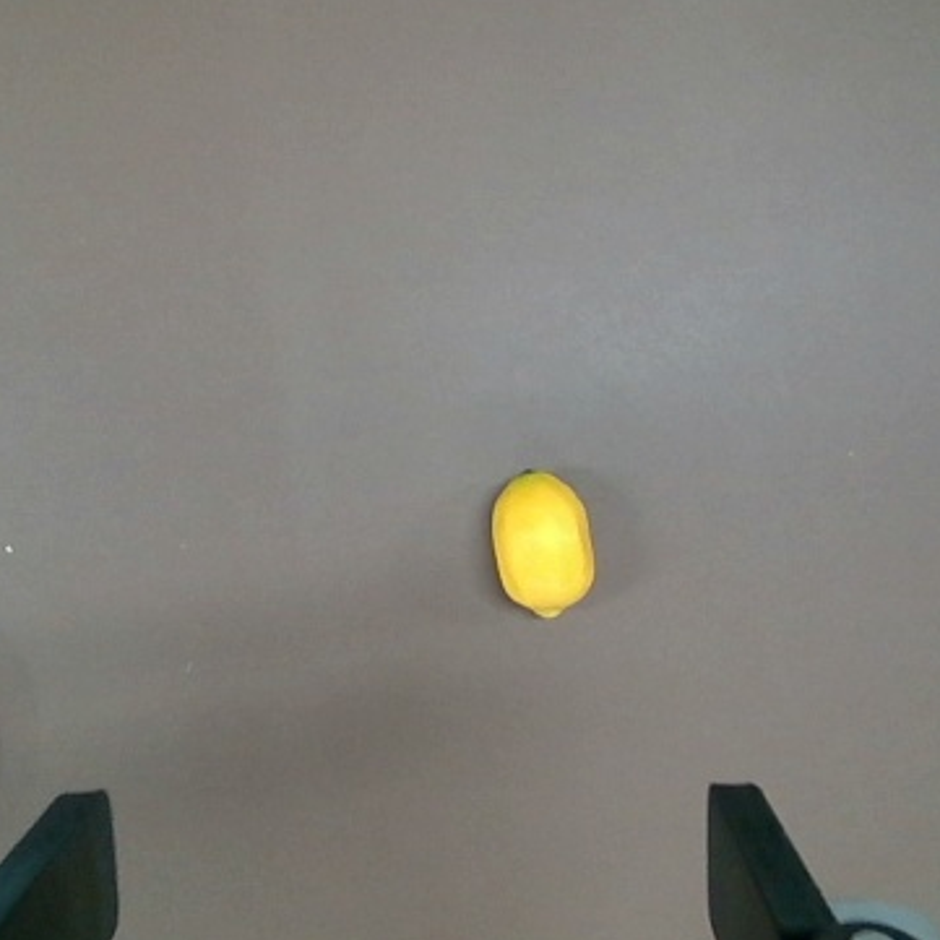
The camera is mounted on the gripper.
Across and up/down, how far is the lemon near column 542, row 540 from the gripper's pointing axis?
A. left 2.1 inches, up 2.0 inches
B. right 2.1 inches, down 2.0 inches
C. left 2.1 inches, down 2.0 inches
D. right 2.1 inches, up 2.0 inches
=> B.
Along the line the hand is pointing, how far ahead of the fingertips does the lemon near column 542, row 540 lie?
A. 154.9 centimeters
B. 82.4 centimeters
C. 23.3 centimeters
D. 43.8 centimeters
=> D.
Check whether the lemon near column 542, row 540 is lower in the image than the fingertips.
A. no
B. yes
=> A.
